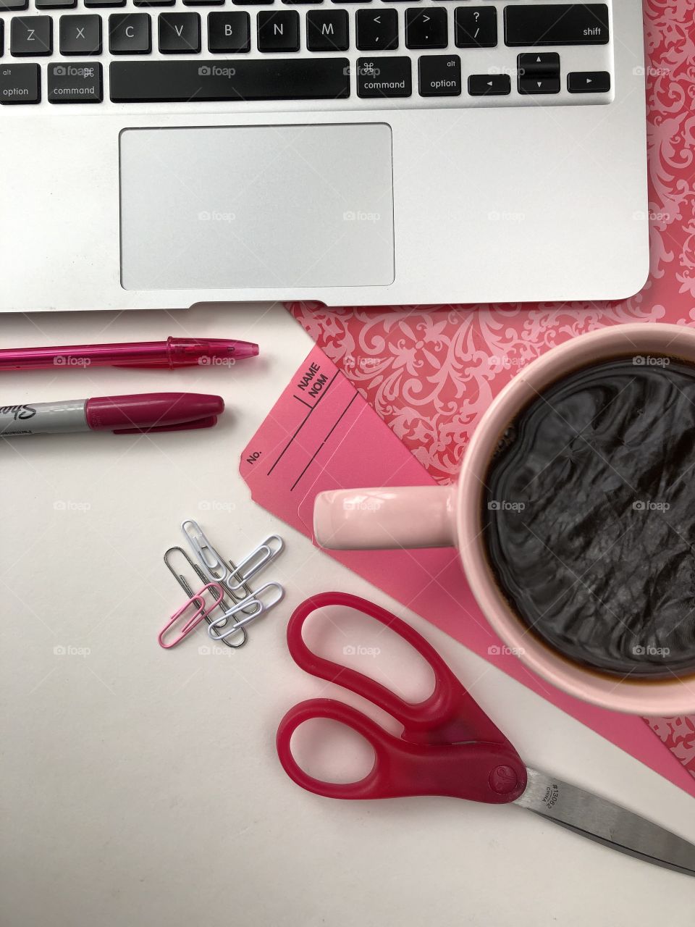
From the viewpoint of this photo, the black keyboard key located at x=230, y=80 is 35.2 centimetres away.
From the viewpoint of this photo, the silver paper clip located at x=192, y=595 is 36.7 centimetres away.
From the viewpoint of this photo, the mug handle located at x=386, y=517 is 28.2 centimetres away.
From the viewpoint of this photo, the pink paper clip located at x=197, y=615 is 36.7 centimetres away.
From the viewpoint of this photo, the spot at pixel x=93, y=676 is 36.7 centimetres away.
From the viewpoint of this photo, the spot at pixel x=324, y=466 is 36.8 centimetres away.
